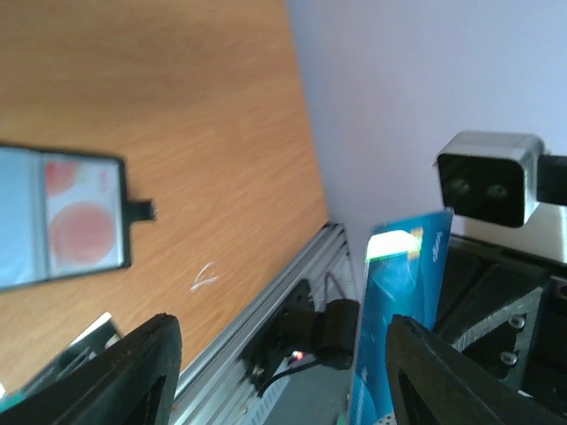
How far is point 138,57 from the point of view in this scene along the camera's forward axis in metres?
0.35

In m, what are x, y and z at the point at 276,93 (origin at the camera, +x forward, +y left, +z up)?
(0.579, 0.006, 0.195)

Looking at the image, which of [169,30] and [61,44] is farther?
[169,30]

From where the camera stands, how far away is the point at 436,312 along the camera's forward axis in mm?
147

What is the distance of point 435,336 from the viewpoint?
2.98 inches

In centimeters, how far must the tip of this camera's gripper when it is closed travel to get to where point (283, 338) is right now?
44.7

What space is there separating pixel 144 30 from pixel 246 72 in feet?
0.58

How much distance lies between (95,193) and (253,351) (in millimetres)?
297

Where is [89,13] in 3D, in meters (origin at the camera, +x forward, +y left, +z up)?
(0.308, 0.171, 0.176)

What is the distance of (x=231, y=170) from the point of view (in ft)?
1.53

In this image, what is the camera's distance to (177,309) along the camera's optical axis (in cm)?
37.5

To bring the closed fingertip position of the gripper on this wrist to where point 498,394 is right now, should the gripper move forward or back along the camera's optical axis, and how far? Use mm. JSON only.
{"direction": "back", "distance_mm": 39}

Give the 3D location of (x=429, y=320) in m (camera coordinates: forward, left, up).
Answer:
(0.144, -0.062, -0.046)

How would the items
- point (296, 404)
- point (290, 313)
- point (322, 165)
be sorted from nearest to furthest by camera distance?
point (290, 313)
point (296, 404)
point (322, 165)

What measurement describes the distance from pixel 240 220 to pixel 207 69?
20.0 cm

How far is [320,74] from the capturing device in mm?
671

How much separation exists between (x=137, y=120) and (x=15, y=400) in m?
0.25

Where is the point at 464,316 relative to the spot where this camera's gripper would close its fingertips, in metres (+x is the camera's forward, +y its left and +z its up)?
(0.059, -0.082, -0.014)

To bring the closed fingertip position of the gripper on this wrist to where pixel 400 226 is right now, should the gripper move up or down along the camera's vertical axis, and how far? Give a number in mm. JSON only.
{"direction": "up", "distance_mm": 28}

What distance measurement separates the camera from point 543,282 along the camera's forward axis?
0.518ft

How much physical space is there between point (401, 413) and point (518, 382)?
12.9 centimetres

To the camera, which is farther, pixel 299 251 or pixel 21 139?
pixel 299 251

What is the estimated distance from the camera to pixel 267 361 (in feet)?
1.62

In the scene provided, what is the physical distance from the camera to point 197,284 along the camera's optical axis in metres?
0.40

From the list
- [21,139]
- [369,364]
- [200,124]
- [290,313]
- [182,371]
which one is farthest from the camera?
[290,313]

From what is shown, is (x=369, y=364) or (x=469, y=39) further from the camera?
(x=469, y=39)

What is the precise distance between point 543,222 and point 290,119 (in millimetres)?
486
